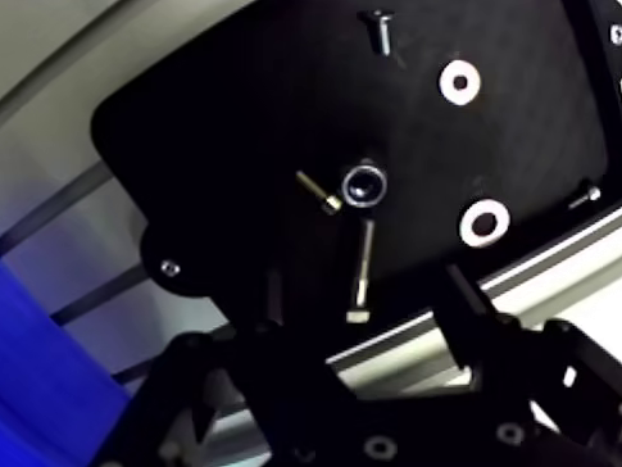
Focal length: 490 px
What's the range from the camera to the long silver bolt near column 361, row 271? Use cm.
About 21.2 centimeters from the camera.
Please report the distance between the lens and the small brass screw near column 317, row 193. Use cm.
The depth is 19.6 centimeters.
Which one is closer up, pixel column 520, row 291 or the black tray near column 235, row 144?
The black tray near column 235, row 144 sits closer.
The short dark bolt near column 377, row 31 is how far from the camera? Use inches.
6.6 inches from the camera.
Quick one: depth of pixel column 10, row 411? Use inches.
6.9 inches or so.
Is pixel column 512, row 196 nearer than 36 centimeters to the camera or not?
Yes
